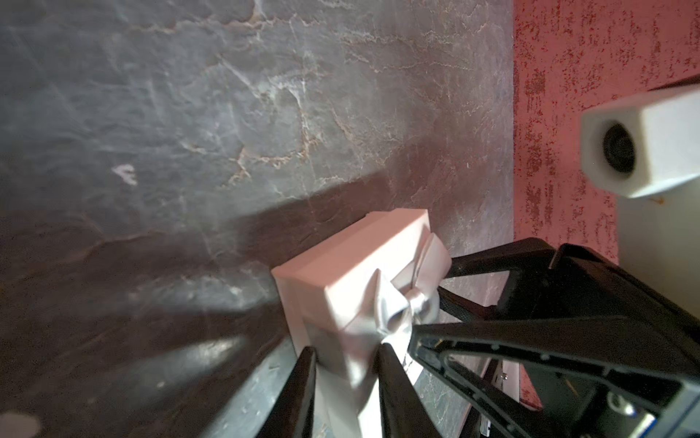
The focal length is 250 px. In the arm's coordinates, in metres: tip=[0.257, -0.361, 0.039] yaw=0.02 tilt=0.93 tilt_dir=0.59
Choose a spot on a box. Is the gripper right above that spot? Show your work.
Box: at (352, 273)
Spot straight below the gripper: (347, 356)
Error right in the image: about -0.005 m (as if seen from straight overhead; perspective puts the point's pixel right of the landing spot)
Error up in the image: about 0.032 m
Image right, in the arm's axes = (cos(yaw), sin(yaw)) = (cos(0.02), sin(0.02)) = (1.000, 0.020)
Image up, in the arm's axes = (-sin(yaw), cos(yaw)) = (-0.020, 1.000)
Move = error right * image right + error up * image up = -0.005 * (1.000, 0.020) + 0.032 * (-0.020, 1.000) = (-0.006, 0.032) m
Goal = tip + move = (0.257, -0.361) + (-0.006, 0.032) = (0.251, -0.329) m
Length of the move = sqrt((-0.006)^2 + 0.032^2) = 0.033 m
Lined up (within 0.02 m)? 0.033 >= 0.02, so no
